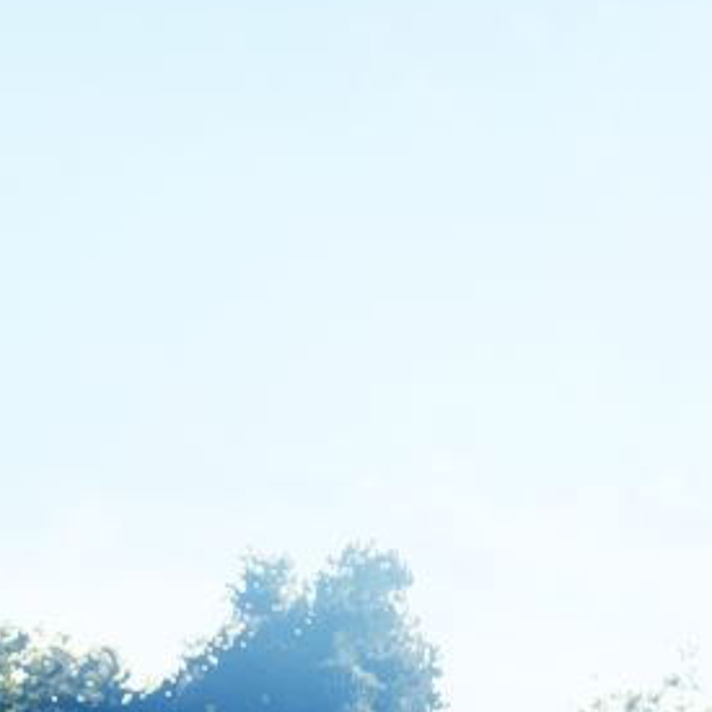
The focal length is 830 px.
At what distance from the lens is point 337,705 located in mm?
67079

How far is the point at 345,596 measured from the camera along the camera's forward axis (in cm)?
7523

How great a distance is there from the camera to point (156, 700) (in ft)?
260

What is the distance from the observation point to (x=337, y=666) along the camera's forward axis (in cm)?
7020
